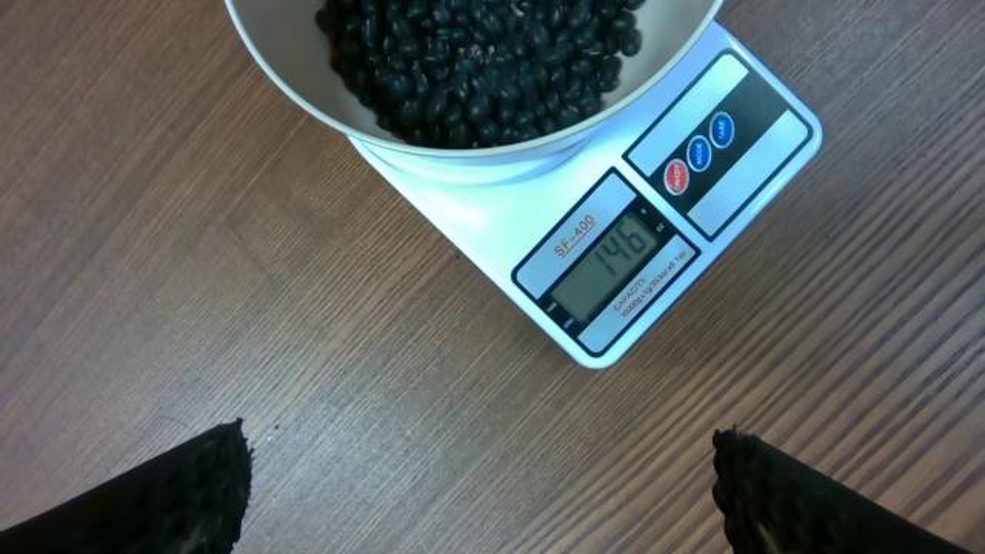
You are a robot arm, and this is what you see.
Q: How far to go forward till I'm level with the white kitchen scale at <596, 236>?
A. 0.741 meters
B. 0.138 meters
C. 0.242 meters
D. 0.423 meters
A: B
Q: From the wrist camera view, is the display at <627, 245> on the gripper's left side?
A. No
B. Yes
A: A
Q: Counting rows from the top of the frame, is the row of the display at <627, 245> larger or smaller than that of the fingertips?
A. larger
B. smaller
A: B
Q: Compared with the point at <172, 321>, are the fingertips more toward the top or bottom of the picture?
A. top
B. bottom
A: B
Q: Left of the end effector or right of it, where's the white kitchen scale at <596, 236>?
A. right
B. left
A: A
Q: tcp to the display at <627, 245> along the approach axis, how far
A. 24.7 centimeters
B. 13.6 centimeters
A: B
